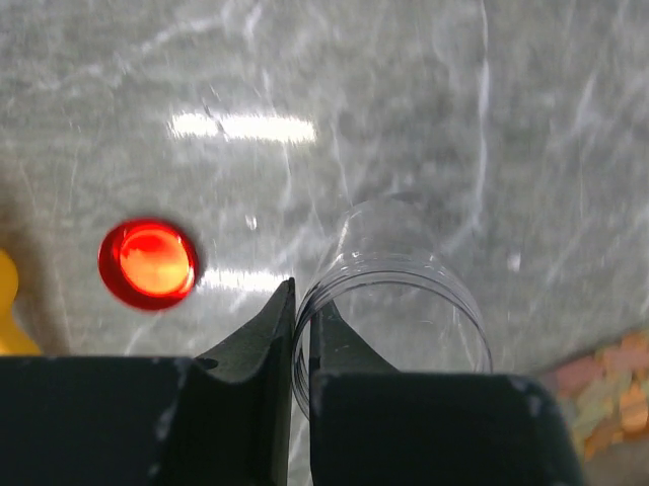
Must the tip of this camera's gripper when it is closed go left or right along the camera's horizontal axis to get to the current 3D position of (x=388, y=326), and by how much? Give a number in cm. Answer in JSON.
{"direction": "right", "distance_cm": 5.2}

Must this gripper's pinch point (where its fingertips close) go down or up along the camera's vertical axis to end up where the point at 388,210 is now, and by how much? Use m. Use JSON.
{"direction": "up", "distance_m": 0.040}

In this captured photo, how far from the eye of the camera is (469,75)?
23.4 cm

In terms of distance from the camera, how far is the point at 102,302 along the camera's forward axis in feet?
0.93

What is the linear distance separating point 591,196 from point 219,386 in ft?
0.92

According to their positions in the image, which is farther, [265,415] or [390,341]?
[390,341]

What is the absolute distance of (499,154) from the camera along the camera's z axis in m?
0.24

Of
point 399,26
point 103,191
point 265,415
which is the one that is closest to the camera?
point 265,415

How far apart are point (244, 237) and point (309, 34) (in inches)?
5.15

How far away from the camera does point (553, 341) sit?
0.28 metres

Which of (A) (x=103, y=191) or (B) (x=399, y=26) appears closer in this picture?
(B) (x=399, y=26)

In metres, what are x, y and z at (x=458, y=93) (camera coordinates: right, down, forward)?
(0.082, -0.091, 0.237)

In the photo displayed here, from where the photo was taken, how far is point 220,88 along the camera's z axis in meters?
0.24

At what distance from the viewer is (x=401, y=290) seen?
0.27 meters

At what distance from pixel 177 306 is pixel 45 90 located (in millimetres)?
161

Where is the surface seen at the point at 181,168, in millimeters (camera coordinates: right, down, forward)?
(-91, -50, 255)

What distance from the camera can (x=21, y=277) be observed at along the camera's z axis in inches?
11.00

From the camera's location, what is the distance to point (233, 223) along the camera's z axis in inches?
10.35

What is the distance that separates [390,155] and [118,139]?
0.569 feet

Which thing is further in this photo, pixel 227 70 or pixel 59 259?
pixel 59 259

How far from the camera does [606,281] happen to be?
26.5 centimetres

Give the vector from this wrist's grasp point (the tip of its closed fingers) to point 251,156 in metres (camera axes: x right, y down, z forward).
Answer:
(-0.039, -0.074, 0.102)

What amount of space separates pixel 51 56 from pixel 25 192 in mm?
90

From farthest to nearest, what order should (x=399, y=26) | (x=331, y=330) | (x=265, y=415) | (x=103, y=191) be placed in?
(x=103, y=191)
(x=399, y=26)
(x=331, y=330)
(x=265, y=415)

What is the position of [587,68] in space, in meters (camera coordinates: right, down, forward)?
(0.156, -0.104, 0.231)

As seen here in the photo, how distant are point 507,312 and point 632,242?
0.297 ft

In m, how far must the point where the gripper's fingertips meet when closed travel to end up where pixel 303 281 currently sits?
0.12
